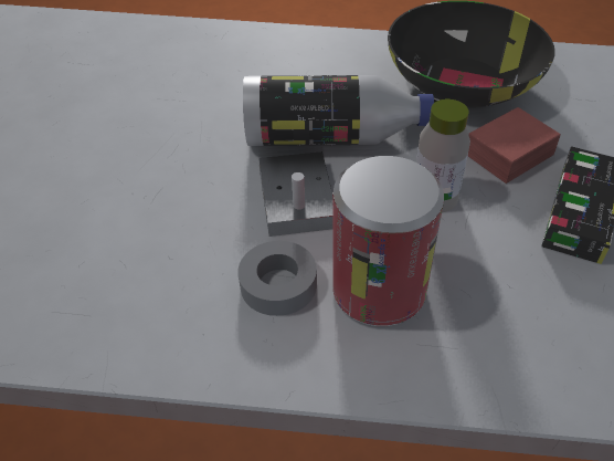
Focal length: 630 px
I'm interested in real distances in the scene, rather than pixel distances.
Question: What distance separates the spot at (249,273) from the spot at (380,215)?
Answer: Approx. 0.134 meters.

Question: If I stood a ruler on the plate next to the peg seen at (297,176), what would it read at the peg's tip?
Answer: Approx. 0.033 meters.

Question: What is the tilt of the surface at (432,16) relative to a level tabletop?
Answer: Approx. 66 degrees.

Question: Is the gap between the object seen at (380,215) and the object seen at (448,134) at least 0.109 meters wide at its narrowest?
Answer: Nope.

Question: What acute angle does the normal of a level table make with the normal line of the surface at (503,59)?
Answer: Approx. 39 degrees.

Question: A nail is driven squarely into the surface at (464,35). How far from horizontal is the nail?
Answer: Approx. 46 degrees.

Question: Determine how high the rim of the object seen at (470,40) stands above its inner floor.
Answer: Approx. 0.048 meters.

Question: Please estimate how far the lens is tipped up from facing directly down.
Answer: Approx. 44 degrees.

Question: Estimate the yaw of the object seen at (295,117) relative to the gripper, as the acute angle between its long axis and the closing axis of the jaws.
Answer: Approx. 2 degrees.

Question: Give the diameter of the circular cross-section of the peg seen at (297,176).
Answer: Approx. 0.010 meters.

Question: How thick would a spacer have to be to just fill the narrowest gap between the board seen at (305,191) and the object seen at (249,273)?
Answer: Approx. 0.023 meters.

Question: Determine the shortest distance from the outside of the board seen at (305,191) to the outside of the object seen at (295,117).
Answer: Approx. 0.011 meters.

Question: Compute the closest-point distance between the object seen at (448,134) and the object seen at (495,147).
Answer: Approx. 0.043 meters.

